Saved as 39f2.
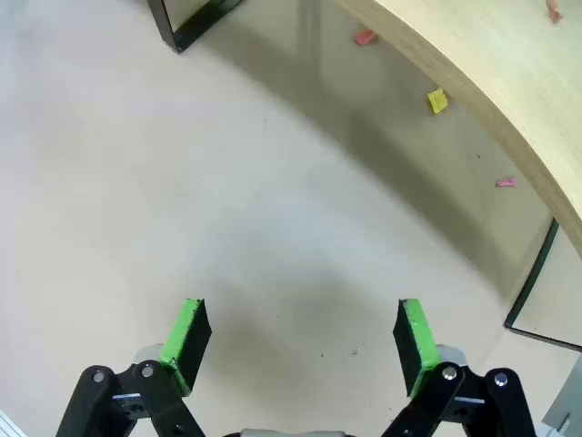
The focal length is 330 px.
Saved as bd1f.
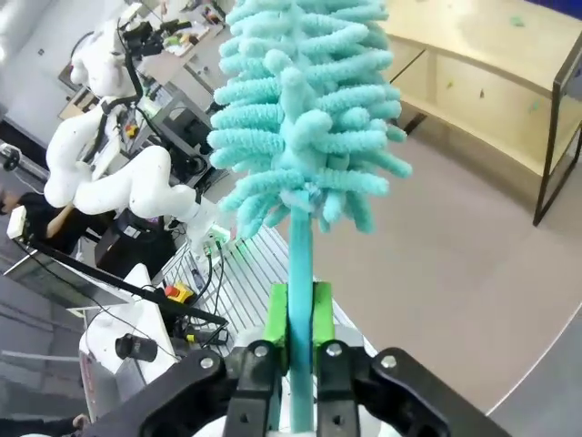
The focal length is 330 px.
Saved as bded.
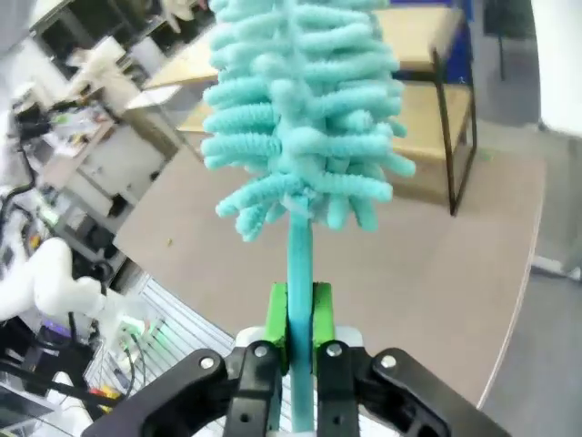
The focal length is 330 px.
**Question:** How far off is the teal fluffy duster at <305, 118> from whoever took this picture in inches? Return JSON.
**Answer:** {"estimate_in": 3.9}

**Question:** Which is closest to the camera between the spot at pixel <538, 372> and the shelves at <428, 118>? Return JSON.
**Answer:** {"estimate": "shelves at <428, 118>"}

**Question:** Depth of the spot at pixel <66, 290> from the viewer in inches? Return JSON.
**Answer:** {"estimate_in": 28.9}

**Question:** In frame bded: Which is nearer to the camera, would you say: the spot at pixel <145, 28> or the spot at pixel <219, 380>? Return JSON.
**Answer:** {"estimate": "spot at pixel <219, 380>"}

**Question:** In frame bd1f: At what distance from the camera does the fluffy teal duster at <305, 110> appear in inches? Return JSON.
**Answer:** {"estimate_in": 4.2}

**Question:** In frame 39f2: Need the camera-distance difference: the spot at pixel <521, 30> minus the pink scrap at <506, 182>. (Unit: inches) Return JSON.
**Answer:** {"estimate_in": -6.8}

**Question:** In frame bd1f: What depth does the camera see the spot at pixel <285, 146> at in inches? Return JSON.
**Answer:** {"estimate_in": 4.3}

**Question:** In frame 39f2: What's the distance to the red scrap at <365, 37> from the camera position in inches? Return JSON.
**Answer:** {"estimate_in": 10.3}

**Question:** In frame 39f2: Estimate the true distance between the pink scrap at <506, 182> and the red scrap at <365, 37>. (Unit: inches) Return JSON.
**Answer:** {"estimate_in": 7.5}

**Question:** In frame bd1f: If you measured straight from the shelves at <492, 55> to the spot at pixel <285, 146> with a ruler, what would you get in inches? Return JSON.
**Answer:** {"estimate_in": 15.8}

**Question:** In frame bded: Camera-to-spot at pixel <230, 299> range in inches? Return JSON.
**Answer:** {"estimate_in": 28.2}

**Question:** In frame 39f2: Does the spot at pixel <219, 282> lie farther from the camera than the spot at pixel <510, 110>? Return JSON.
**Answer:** {"estimate": true}

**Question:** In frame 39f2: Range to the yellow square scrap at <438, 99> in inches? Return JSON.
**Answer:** {"estimate_in": 10.4}

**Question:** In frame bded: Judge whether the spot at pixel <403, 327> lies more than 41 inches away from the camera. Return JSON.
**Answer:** {"estimate": false}

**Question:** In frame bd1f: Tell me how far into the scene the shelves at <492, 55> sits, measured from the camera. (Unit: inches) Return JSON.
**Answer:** {"estimate_in": 13.3}

